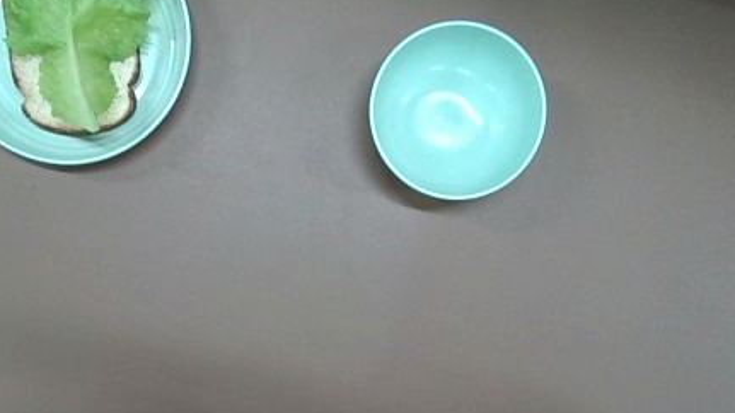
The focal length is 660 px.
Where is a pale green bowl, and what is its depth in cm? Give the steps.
Pixel: (459, 101)
Endpoints: (458, 21), (458, 198)
Apparent size = 198 − 21 = 177 px
Physical size ≈ 13.4 cm
Distance = focal length × physical size ÷ apparent size = 660 × 13.4 ÷ 177 = 50.0 cm
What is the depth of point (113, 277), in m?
0.557
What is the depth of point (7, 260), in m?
0.556
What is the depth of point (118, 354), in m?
0.563
